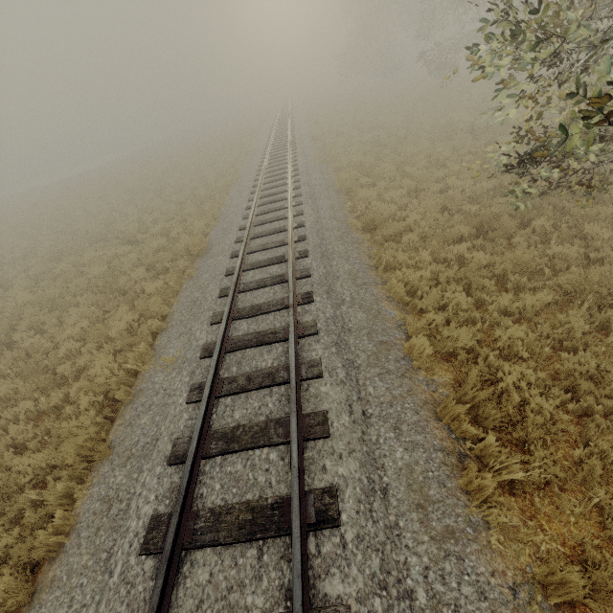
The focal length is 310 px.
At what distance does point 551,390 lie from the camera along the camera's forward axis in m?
4.74

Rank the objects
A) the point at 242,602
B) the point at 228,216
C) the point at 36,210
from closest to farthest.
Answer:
the point at 242,602 → the point at 228,216 → the point at 36,210

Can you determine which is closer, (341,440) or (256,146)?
(341,440)

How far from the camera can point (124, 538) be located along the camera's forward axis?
4.02 meters

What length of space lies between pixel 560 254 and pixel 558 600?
6349mm

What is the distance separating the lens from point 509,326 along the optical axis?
5703 millimetres

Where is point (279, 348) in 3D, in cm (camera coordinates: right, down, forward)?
(-54, 82, 605)

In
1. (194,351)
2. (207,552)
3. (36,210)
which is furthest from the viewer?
(36,210)

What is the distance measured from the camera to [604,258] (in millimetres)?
6641

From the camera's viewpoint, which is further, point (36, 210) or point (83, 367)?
point (36, 210)

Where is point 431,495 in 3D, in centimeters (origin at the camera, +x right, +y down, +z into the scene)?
(150, 227, 367)

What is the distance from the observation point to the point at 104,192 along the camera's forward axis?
84.4ft

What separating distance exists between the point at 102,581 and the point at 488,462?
5.12m

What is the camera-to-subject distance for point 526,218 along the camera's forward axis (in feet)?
26.0

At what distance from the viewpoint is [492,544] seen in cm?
331

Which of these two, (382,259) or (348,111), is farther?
(348,111)

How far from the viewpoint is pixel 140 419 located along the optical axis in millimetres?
5672

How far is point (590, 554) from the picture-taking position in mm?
3180

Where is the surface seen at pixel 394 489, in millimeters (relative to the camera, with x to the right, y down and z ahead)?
(1091, 2284, 3816)

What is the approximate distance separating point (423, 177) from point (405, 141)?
6.82m

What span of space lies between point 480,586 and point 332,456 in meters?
1.91
